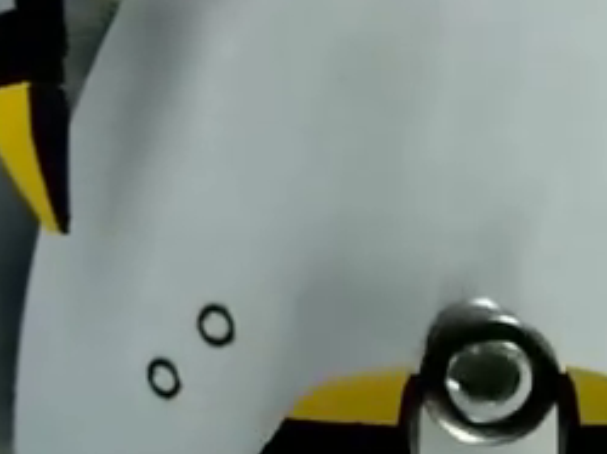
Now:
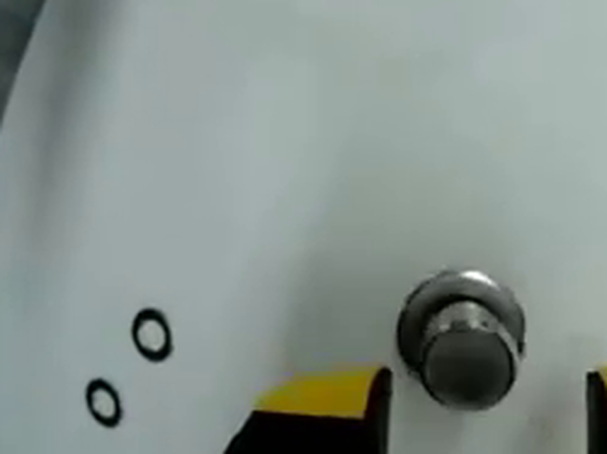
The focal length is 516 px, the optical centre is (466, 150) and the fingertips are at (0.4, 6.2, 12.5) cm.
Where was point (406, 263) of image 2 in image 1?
[433, 279]
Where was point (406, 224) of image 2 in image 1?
[437, 251]
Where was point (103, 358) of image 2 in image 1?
[166, 340]
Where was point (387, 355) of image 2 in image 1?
[413, 354]
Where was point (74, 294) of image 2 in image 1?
[141, 284]
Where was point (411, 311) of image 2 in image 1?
[443, 330]
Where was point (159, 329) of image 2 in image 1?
[223, 321]
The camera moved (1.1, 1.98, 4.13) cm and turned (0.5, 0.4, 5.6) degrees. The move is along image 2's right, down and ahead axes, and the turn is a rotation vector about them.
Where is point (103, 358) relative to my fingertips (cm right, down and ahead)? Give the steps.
In image 1: (166, 340)
Lens distortion: too large to triangulate
Depth by eye ≈ 14.4 cm
Right of the camera ≈ -13.4 cm
Down from the camera ≈ 7.7 cm
Offset = (right, down, depth) - fingertips = (-13.4, 7.7, 14.4) - (0.4, 6.2, 12.5) = (-13.8, 1.5, 1.9) cm
Between the fingers? no
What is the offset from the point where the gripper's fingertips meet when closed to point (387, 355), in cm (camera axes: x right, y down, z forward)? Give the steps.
In image 1: (413, 354)
Lens distortion: too large to triangulate
Depth by eye ≈ 14.9 cm
Right of the camera ≈ -2.4 cm
Down from the camera ≈ 6.3 cm
Offset = (right, down, depth) - fingertips = (-2.4, 6.3, 14.9) - (0.4, 6.2, 12.5) = (-2.8, 0.1, 2.4) cm
Between the fingers? no
